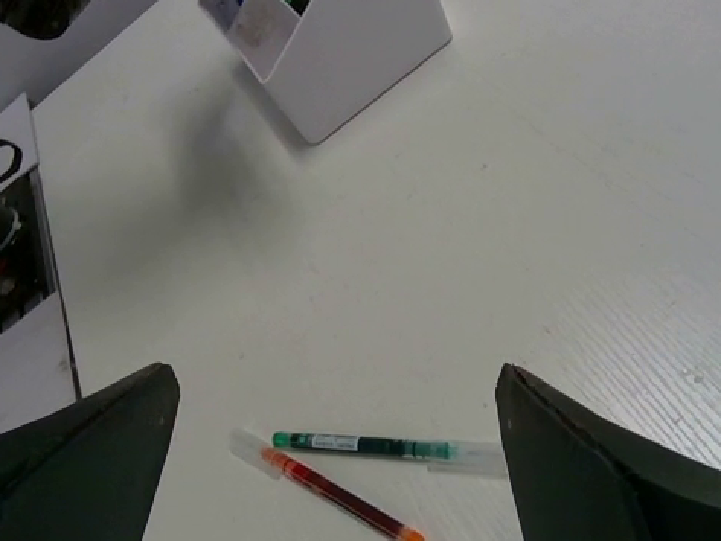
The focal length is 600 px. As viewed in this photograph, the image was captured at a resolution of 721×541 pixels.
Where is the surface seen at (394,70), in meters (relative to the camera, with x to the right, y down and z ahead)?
(0.026, -0.154, 0.475)

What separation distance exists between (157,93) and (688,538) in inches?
27.10

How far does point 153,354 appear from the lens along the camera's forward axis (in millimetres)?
451

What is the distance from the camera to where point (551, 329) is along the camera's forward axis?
1.047ft

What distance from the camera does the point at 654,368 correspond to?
0.285 metres

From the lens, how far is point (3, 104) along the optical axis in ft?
2.731

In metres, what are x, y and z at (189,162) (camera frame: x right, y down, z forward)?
(-0.159, -0.100, 0.563)

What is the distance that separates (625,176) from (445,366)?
15.2 cm

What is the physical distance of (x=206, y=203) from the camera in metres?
0.519

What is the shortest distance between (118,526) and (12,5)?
0.346 metres

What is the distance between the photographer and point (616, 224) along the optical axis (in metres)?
0.335

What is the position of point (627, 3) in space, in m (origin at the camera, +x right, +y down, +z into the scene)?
(0.182, -0.182, 0.418)

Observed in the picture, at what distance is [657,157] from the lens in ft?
1.133

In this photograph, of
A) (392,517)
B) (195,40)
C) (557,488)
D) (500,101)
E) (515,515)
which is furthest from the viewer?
(195,40)

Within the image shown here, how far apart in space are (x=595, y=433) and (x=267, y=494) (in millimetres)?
283

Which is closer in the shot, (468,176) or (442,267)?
(442,267)

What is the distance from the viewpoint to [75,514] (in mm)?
96

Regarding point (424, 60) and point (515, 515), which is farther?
point (424, 60)

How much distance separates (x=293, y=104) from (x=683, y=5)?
10.65 inches

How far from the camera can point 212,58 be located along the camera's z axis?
647mm

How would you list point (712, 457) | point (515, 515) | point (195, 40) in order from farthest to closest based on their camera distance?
point (195, 40), point (515, 515), point (712, 457)

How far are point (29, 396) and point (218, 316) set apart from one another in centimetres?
19.2
